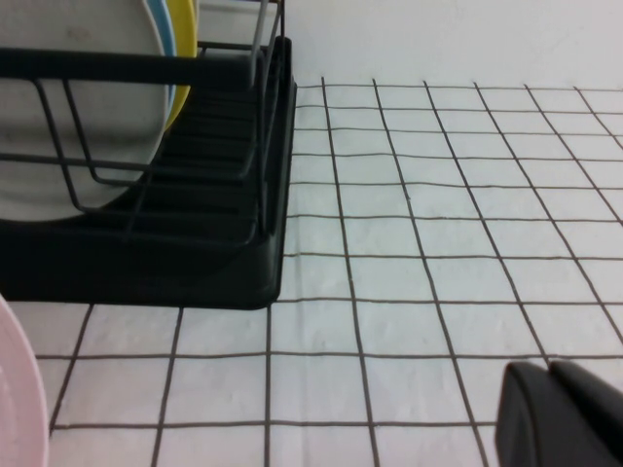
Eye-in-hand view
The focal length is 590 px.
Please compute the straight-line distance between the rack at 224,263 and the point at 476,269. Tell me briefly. It comes to 0.171 metres.
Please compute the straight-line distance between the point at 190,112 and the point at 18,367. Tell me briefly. It comes to 0.303 metres.
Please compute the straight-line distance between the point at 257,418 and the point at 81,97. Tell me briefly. It comes to 0.199 metres.
